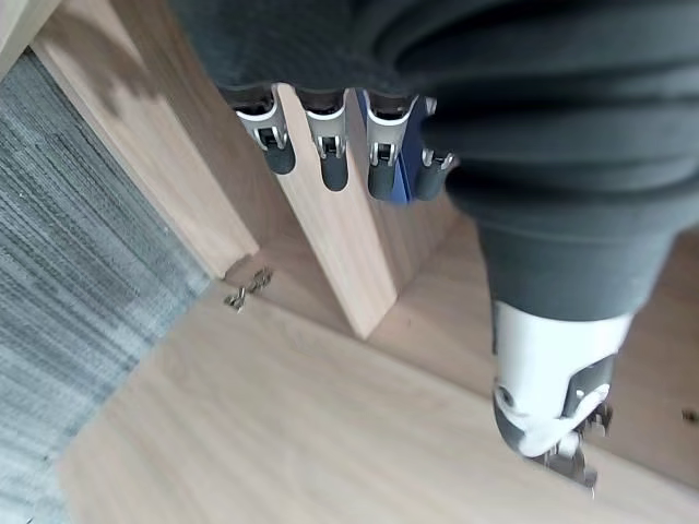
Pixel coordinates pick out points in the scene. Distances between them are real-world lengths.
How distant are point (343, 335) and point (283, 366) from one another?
0.099m

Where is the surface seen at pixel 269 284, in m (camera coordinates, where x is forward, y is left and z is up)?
(0.621, 0.160, -0.009)

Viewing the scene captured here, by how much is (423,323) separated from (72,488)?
1.934ft

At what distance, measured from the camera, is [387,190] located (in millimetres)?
187

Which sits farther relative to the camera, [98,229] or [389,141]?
[98,229]

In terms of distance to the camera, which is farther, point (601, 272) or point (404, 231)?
point (404, 231)

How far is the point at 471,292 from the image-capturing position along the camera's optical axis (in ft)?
1.496

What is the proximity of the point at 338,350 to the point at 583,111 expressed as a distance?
44.7cm

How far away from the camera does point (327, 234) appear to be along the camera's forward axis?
0.358 metres

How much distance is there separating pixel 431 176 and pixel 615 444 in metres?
0.307

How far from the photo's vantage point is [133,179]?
0.562m

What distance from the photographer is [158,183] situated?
0.570 meters

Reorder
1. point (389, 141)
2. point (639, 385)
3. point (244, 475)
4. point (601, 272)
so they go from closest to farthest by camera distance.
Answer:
1. point (601, 272)
2. point (389, 141)
3. point (639, 385)
4. point (244, 475)

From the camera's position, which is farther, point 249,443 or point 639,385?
point 249,443

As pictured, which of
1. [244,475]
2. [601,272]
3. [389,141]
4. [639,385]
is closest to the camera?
[601,272]

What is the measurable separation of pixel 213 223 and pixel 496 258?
668 mm

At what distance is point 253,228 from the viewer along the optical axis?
716 millimetres

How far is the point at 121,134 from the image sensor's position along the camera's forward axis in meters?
0.517

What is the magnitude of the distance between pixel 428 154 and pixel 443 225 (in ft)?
1.324

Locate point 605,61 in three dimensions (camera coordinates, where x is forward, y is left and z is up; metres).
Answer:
(0.040, -0.029, 0.026)

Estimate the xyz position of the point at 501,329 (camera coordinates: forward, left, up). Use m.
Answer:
(0.071, -0.030, -0.010)

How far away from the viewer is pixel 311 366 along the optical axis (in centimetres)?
47.3

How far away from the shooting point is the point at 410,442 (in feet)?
1.196
